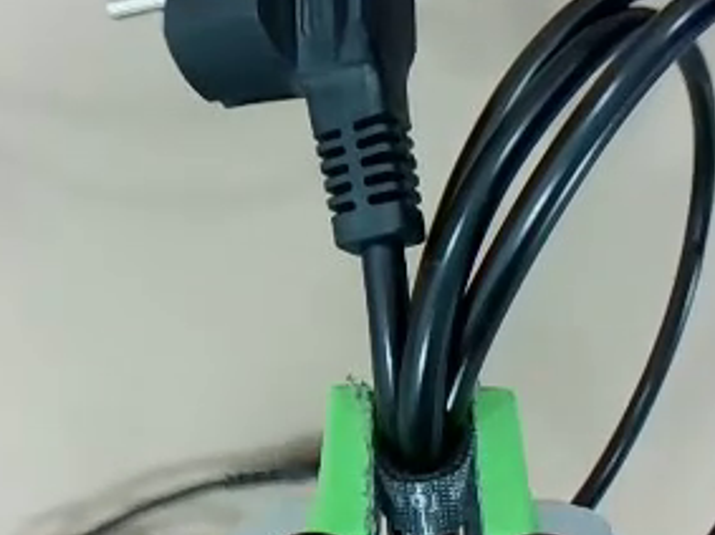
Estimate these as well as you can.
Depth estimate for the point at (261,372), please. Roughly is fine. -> Approximately 33 cm.
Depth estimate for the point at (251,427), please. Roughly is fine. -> Approximately 34 cm.
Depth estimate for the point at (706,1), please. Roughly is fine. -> Approximately 12 cm.
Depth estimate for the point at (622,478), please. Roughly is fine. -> Approximately 36 cm.
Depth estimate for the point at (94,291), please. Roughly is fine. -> Approximately 31 cm.
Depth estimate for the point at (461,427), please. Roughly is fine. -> Approximately 14 cm.
